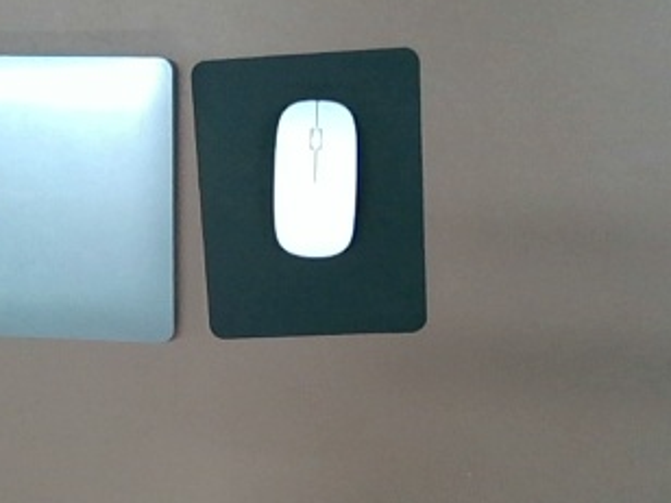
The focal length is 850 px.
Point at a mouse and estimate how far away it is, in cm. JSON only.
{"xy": [316, 133], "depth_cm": 59.6}
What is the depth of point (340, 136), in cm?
59.7
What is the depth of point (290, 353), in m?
0.647
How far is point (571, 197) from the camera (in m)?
0.609
